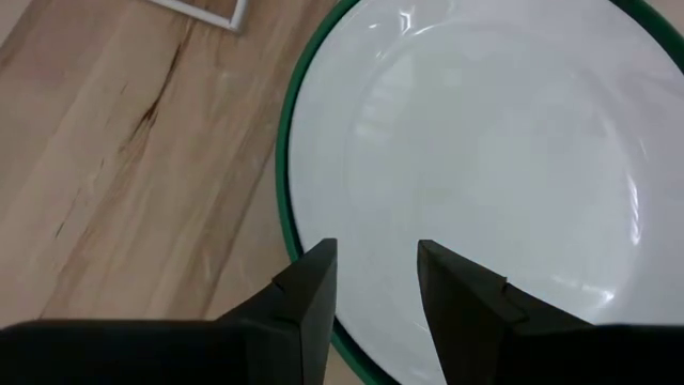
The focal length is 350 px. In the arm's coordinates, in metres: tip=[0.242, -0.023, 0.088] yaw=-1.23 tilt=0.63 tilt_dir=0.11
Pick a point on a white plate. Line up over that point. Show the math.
White plate: at (481, 140)
Going straight down, the gripper lands at: (340, 270)
Error right in the picture ≈ 0.086 m
Error up in the picture ≈ 0.077 m
Picture right, in the arm's axes = (cos(yaw), sin(yaw)) = (cos(-1.23), sin(-1.23)) = (0.334, -0.942)
Picture up, in the arm's axes = (-sin(yaw), cos(yaw)) = (0.942, 0.334)
Move = error right · picture right + error up · picture up = 0.086 · (0.334, -0.942) + 0.077 · (0.942, 0.334) = (0.101, -0.055) m
Target = tip + move = (0.242, -0.023) + (0.101, -0.055) = (0.343, -0.078) m
Distance to move = √(0.101² + (-0.055)²) = 0.115 m
Already lined up (within 0.02 m)? 0.115 ≥ 0.02, so no
